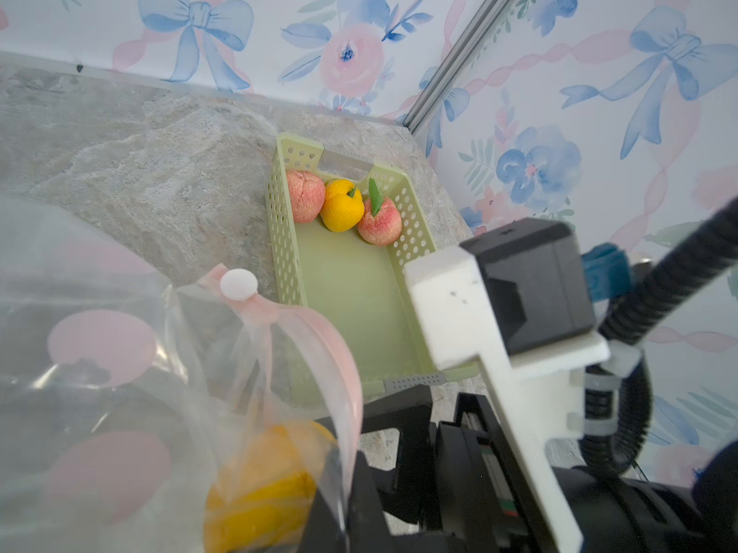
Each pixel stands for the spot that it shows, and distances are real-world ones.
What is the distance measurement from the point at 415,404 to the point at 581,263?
0.091 m

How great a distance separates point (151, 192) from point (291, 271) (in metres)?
0.180

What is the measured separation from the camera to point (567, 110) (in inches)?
23.35

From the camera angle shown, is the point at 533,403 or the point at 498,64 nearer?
the point at 533,403

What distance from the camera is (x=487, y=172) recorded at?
0.706m

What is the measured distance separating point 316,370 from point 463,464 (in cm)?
7.1

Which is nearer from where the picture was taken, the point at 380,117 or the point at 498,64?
the point at 498,64

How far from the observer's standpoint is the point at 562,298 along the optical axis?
8.1cm

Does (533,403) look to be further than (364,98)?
No

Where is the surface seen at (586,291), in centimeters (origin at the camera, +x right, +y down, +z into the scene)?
(5.2, 0.4, 8.1)

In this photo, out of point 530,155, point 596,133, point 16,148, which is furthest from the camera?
point 530,155

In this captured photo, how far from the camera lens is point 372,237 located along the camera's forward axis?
46.7 centimetres

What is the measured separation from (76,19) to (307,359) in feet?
1.651

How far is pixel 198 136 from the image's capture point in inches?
16.09

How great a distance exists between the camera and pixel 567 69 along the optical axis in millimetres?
584

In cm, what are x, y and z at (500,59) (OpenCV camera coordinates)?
(25.7, -40.2, 65.6)

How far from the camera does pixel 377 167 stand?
459 mm

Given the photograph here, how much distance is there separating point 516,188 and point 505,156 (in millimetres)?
66

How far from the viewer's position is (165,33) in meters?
0.404

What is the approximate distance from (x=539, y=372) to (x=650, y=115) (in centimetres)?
63.5

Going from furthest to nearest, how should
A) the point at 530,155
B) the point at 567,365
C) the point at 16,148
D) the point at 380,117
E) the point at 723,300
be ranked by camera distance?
1. the point at 380,117
2. the point at 530,155
3. the point at 723,300
4. the point at 16,148
5. the point at 567,365

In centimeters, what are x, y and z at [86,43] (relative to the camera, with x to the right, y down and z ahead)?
(-34.5, -26.6, 36.7)

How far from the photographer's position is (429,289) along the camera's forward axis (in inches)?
3.30
